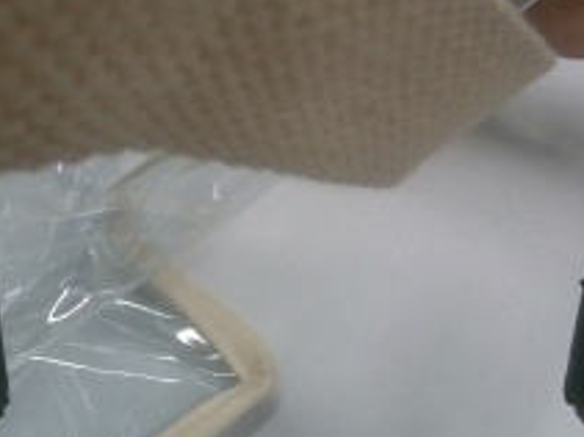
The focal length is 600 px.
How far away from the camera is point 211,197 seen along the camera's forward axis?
22.3cm

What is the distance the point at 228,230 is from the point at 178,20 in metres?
0.169

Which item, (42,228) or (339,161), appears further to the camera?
(42,228)

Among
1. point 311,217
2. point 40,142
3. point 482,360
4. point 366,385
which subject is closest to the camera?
point 40,142

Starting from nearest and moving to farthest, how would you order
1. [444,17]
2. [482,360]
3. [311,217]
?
[444,17], [482,360], [311,217]

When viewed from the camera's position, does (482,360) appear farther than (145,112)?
Yes

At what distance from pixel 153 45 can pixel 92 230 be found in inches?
6.27

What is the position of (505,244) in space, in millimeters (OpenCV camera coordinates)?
(82, 11, 246)

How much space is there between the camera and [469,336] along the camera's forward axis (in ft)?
0.660

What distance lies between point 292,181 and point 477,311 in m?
0.085

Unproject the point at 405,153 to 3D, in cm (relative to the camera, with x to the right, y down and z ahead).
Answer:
(1.5, -0.9, 8.6)

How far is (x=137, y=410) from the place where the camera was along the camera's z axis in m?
0.143

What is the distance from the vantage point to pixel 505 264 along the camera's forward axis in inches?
9.29

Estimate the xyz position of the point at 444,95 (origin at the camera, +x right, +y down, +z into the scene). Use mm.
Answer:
(19, -15, 79)

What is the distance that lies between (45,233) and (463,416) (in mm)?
138

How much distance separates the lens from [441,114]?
0.274 feet

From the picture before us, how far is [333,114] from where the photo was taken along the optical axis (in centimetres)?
6.9

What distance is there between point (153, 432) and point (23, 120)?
0.119 meters

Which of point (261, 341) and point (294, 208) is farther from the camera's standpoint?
point (294, 208)

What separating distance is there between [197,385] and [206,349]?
0.012 metres

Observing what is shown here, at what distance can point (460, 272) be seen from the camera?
0.739 feet

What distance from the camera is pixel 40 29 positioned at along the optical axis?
0.112ft

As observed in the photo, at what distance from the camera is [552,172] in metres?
0.302
